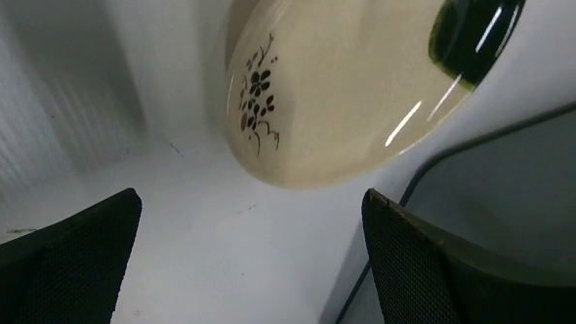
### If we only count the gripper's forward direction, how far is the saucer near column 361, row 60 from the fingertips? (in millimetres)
Approximately 65 mm.

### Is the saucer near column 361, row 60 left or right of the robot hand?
Right.

